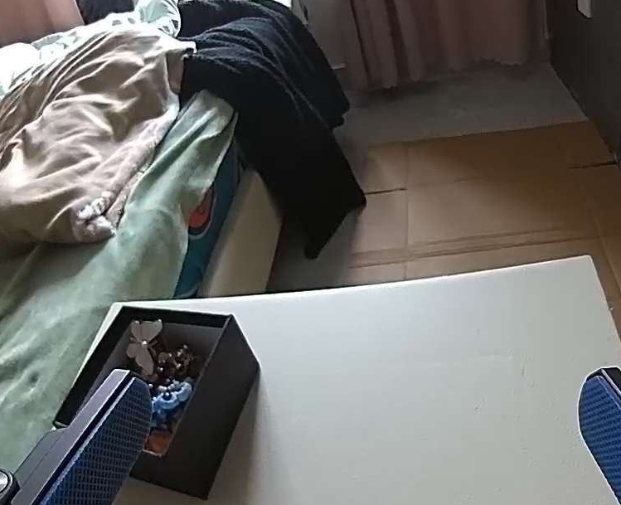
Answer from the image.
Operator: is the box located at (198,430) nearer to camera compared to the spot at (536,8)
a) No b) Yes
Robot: b
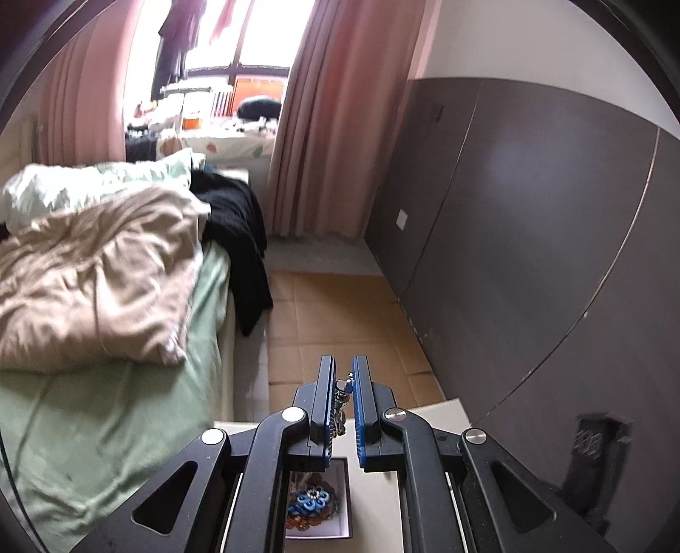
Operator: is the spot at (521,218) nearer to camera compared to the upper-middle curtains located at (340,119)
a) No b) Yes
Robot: b
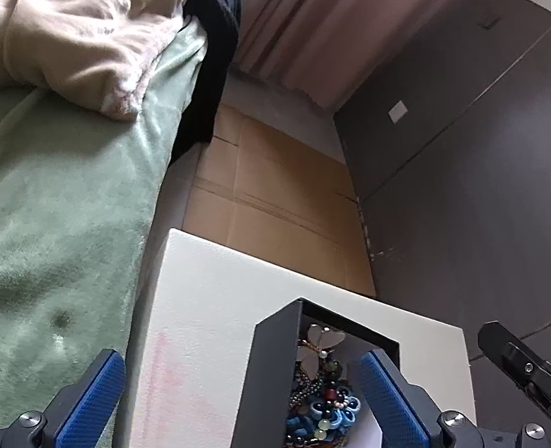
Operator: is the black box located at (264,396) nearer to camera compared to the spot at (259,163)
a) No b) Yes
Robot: b
